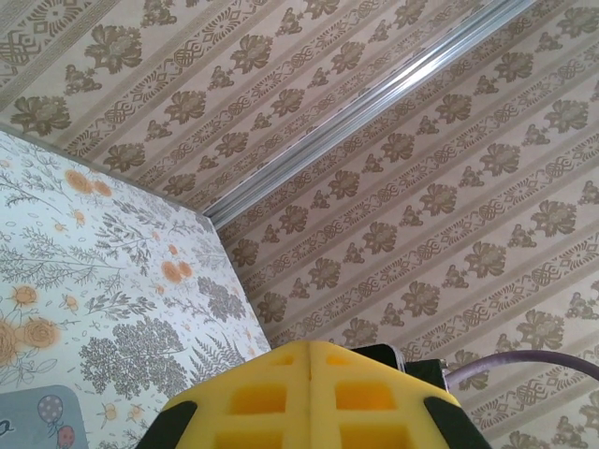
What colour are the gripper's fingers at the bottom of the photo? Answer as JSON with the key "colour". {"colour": "yellow"}
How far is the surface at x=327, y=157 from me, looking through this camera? Somewhere near 81.7 centimeters.
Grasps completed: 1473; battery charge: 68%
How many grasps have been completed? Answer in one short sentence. 1473 grasps have been completed.
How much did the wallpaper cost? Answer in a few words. Can't tell from the photo.
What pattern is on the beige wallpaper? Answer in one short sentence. It has brown flower motifs and ornate decorative stripes.
